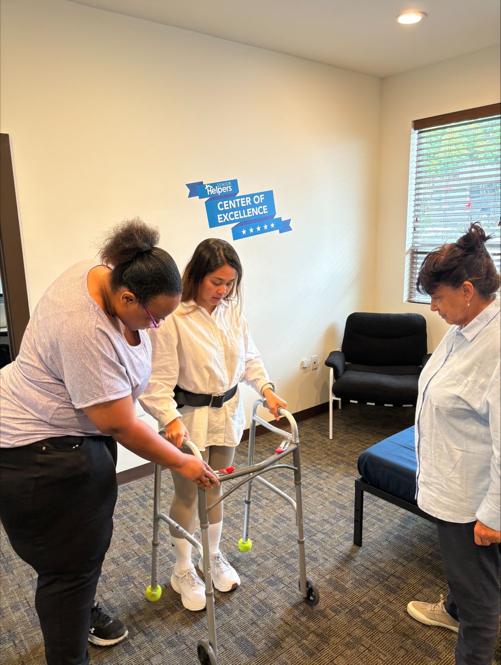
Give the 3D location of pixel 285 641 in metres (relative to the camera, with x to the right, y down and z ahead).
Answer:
(0.14, 1.19, 1.85)

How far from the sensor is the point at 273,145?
136 inches

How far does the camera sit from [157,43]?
9.17 feet

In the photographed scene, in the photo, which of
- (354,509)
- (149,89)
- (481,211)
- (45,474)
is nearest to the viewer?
(45,474)

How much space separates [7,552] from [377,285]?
3486 mm

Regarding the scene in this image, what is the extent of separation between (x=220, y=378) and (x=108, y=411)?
0.65 m

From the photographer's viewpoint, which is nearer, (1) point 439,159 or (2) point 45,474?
(2) point 45,474

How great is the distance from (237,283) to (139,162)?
138 centimetres

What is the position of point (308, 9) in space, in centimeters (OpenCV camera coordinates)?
(32, -176, 262)

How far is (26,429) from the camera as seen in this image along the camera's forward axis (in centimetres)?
131

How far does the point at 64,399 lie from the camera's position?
1.31 m

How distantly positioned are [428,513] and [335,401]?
290cm

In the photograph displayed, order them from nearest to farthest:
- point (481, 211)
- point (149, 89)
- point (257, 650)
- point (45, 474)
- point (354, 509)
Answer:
point (45, 474), point (257, 650), point (354, 509), point (149, 89), point (481, 211)

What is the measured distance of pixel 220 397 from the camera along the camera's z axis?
188 cm

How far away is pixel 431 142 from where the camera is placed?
388cm

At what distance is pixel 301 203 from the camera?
3715 mm

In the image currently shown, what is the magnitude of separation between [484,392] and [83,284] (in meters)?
1.09

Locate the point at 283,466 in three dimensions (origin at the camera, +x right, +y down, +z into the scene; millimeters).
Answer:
(123, 502, 1801)

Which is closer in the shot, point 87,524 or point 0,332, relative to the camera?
point 87,524

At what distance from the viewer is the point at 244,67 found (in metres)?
3.20

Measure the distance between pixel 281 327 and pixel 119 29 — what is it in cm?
219

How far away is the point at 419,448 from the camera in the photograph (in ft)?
4.88

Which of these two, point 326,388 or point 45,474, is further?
point 326,388
